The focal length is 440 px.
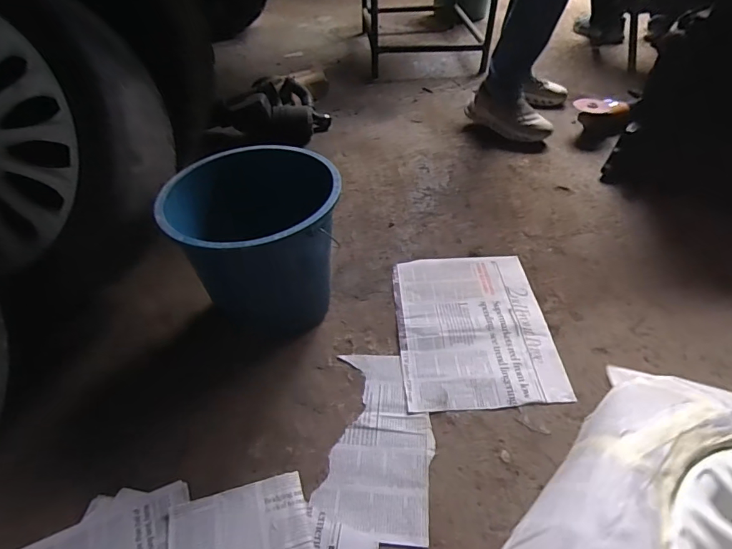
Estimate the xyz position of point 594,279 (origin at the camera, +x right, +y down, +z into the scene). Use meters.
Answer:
(0.481, 0.010, 0.935)

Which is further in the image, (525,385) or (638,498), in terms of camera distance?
(525,385)

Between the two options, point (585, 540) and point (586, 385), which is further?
point (586, 385)

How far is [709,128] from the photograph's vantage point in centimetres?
108.4

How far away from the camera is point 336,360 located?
0.80 metres

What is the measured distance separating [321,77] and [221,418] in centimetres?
143.0

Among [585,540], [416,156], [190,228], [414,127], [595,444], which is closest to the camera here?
[585,540]

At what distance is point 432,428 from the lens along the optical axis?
0.70 metres

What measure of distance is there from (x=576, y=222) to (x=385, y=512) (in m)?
0.82

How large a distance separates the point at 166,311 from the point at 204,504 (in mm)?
453

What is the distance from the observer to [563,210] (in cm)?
113.0

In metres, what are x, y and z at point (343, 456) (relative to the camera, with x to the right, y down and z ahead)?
(-0.034, 0.273, 0.664)

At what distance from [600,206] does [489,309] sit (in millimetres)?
504

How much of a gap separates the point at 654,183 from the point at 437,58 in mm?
1289

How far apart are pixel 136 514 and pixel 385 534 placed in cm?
34.1

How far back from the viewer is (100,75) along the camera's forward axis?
654 mm

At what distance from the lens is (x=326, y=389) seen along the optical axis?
2.485ft

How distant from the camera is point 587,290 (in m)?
0.91

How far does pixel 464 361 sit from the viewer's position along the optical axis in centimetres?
78.3

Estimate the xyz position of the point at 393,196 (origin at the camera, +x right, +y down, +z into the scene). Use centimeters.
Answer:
(7.4, -21.1, 119.4)

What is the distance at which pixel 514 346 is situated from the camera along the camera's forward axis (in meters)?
0.80

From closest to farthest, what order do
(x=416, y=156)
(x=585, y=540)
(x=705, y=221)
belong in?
1. (x=585, y=540)
2. (x=705, y=221)
3. (x=416, y=156)

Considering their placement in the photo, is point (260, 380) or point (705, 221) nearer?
point (260, 380)
